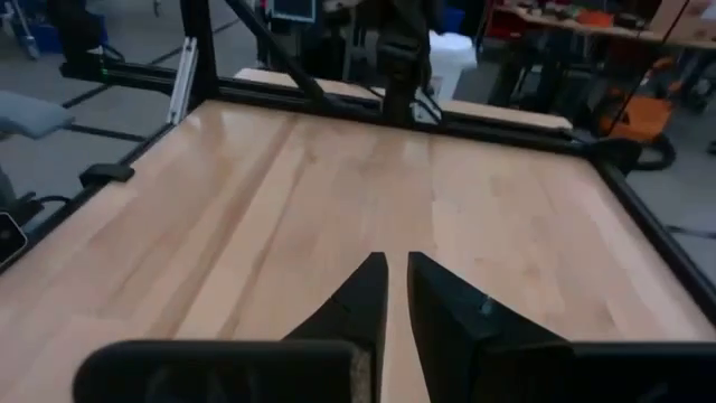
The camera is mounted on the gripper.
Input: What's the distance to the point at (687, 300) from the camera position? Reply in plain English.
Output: The camera is 0.41 meters from the point at (687, 300).
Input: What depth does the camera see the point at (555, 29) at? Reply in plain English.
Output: Looks like 2.56 meters.
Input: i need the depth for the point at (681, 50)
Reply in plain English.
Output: Estimated at 2.42 meters.
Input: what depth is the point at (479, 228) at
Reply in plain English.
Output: Roughly 0.47 meters.
